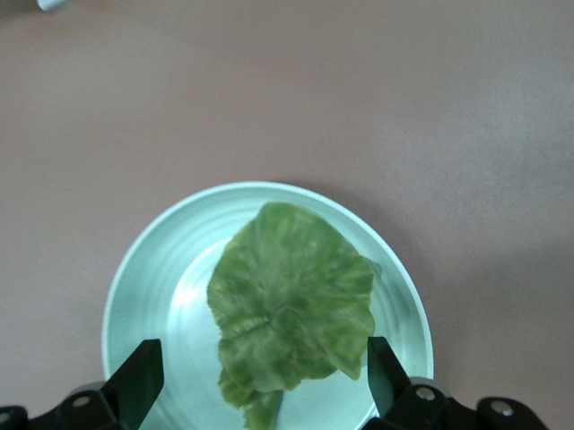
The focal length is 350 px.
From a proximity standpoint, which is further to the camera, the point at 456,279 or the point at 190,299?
the point at 190,299

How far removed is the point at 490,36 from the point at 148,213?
247 mm

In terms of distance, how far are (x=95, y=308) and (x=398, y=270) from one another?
21.6 cm

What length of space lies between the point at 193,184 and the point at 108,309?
0.097 m

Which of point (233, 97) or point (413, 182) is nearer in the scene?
point (413, 182)

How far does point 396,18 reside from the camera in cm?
21.4

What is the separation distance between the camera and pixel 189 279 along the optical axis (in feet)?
0.766

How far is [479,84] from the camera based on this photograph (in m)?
0.204

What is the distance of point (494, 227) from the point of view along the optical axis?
7.87 inches

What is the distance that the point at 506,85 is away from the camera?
201 millimetres

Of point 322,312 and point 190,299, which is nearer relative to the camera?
point 322,312

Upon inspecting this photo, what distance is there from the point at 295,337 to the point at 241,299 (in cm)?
3.9

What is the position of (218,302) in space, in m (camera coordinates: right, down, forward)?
(-0.043, 0.053, 0.212)

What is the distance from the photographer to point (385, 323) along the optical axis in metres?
0.200

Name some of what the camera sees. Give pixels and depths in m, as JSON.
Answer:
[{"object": "dark green lettuce", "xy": [292, 310], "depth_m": 0.197}, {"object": "pale mint green plate", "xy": [152, 269], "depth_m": 0.224}]

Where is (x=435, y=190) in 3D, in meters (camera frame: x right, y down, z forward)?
(0.088, -0.016, 0.207)

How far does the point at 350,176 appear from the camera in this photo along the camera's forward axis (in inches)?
8.57

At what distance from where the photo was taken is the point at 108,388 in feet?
0.371
